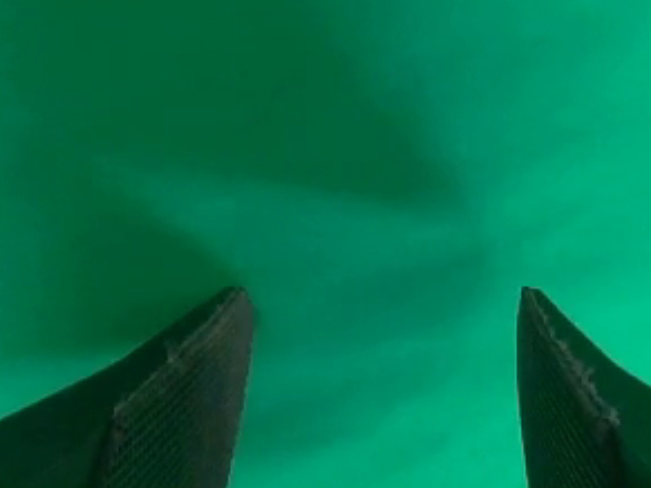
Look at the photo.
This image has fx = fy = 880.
3D dist the point at (41, 392) to the point at (618, 401): 9.5 centimetres
camera depth of the point at (110, 160): 12.7 centimetres
camera depth of the point at (59, 25): 11.5 centimetres
